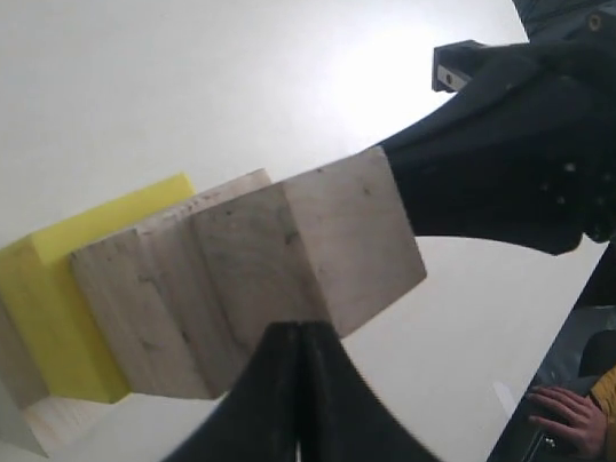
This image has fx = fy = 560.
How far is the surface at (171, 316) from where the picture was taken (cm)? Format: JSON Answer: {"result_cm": 14.5}
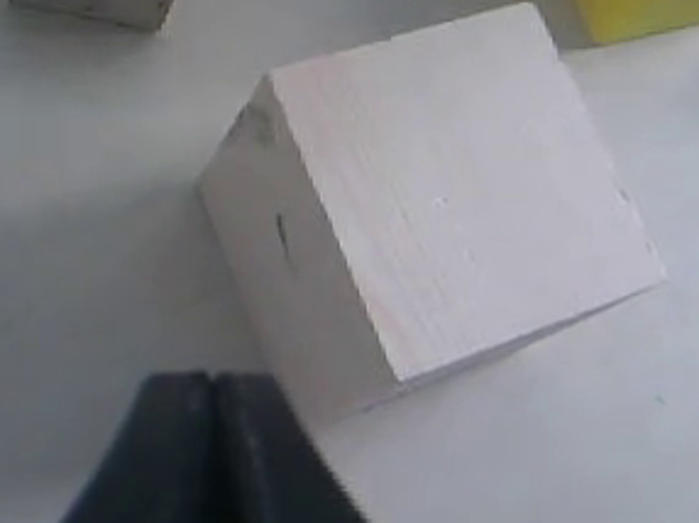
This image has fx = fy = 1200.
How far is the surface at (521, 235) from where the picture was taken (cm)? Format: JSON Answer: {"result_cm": 29.8}
